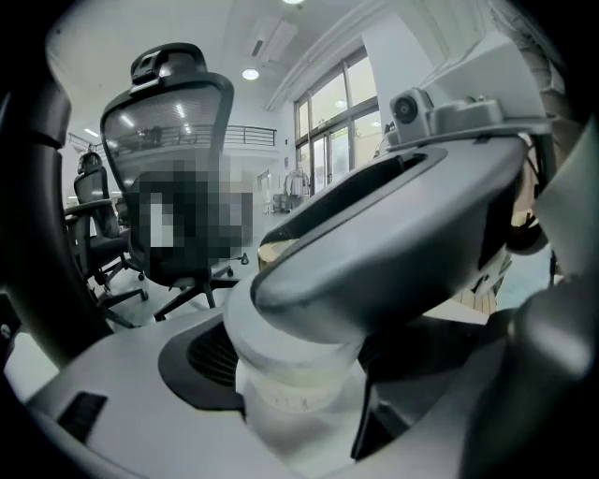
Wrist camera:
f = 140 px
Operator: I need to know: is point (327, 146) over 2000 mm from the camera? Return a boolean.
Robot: true
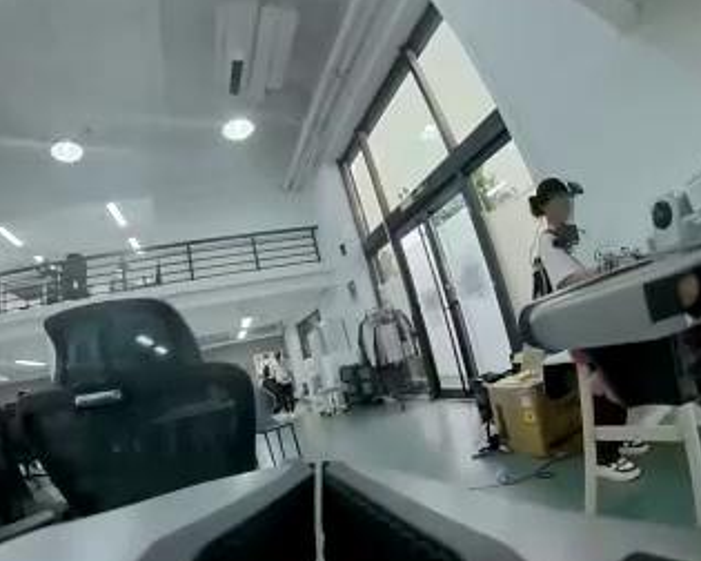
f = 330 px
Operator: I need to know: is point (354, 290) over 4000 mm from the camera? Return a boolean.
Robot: true
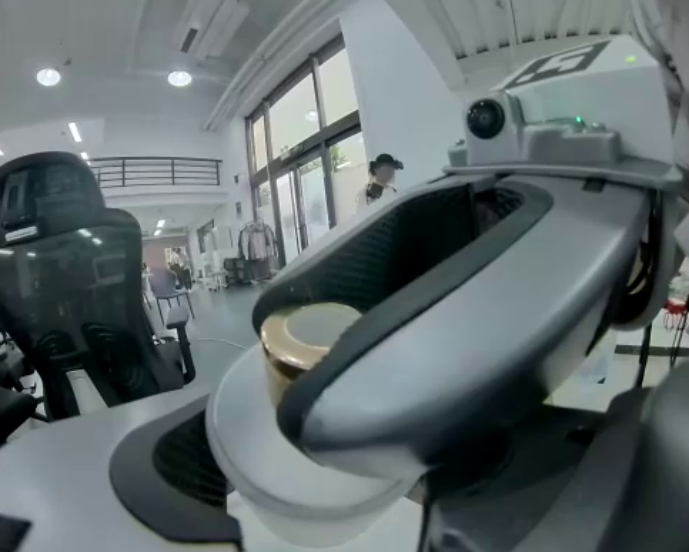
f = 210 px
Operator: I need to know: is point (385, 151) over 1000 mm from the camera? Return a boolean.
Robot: true
